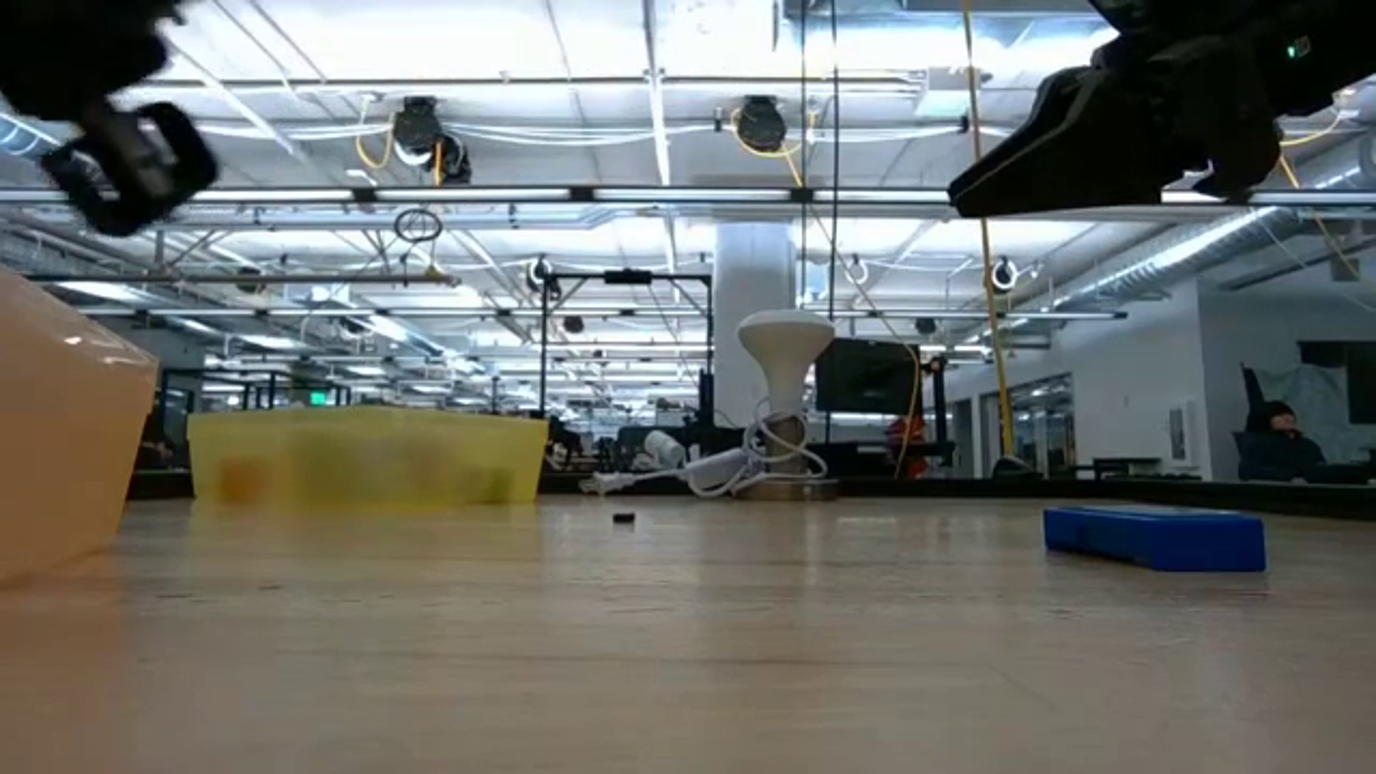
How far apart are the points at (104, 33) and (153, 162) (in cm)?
7.3
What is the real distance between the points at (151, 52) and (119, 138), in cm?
3.6
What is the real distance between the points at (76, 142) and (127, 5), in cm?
8.3
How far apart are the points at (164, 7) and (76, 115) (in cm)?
6.1
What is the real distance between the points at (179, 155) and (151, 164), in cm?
2.4
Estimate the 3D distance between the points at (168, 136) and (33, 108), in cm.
5.2
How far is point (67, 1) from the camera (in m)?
0.251
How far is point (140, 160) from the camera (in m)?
0.278
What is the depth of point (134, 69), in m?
0.256
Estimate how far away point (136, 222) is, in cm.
27.1
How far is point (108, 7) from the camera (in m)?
0.212
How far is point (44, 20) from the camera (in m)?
0.223
